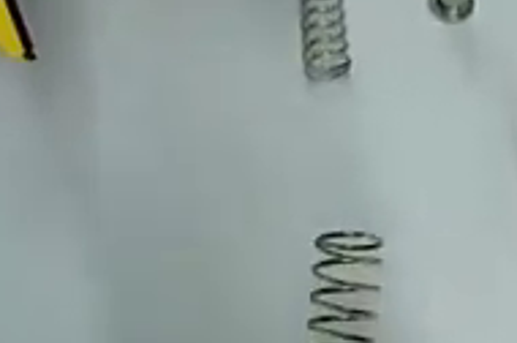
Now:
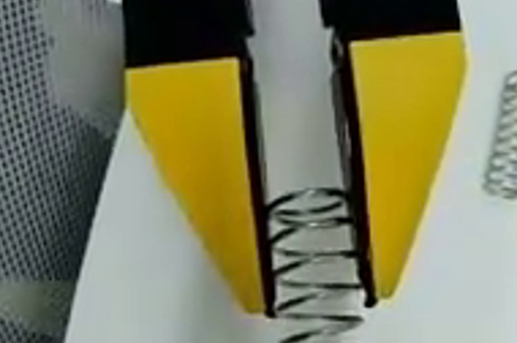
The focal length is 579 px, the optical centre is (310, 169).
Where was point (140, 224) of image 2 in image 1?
out of view
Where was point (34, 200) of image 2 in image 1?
out of view
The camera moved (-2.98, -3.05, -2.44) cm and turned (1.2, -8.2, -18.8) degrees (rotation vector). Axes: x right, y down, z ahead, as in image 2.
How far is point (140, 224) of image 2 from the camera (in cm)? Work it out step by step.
In image 1: out of view, so can't triangulate
Estimated depth ≈ 21.8 cm
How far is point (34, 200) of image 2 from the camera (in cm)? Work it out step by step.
In image 1: out of view, so can't triangulate
Estimated depth ≈ 22.1 cm
